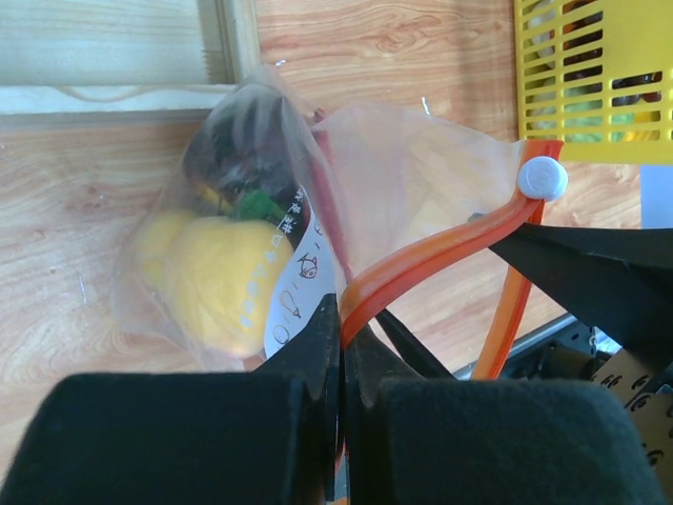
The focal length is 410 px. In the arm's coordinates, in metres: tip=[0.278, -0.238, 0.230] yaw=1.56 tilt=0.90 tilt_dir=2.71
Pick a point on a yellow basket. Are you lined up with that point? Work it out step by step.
Yellow basket: pixel (594, 58)
Spot straight below the gripper: (223, 258)
Gap right in the image ~ 0.310 m
Gap up in the image ~ 0.189 m
Image right, in the arm's axes = (cos(yaw), sin(yaw)) = (cos(1.56), sin(1.56)) = (0.011, 1.000)
Image up, in the arm's axes = (-sin(yaw), cos(yaw)) = (-1.000, 0.011)
Move = gap right * image right + gap up * image up = 0.310 * (0.011, 1.000) + 0.189 * (-1.000, 0.011) = (-0.186, 0.312) m
Target = tip + move = (0.278, -0.238) + (-0.186, 0.312) = (0.092, 0.074) m
Distance to move = sqrt((-0.186)**2 + 0.312**2) = 0.363 m
Lined up (within 0.02 m)? 0.363 >= 0.02, so no
